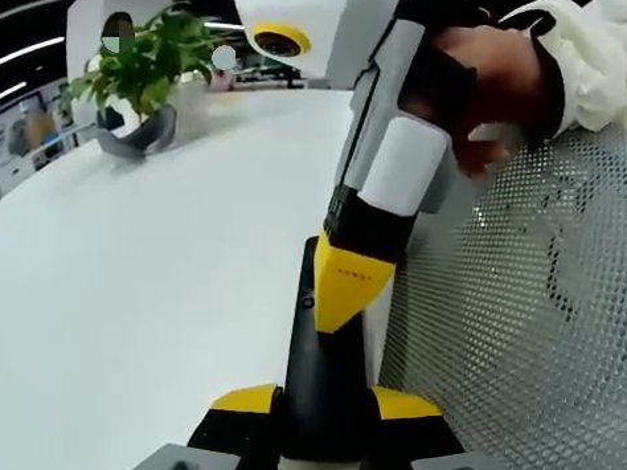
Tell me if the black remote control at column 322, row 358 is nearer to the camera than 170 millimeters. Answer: yes
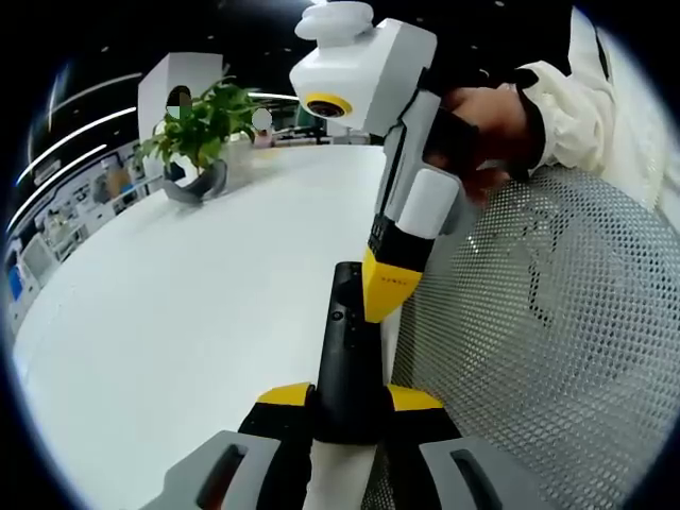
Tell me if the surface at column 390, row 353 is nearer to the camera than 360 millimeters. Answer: yes
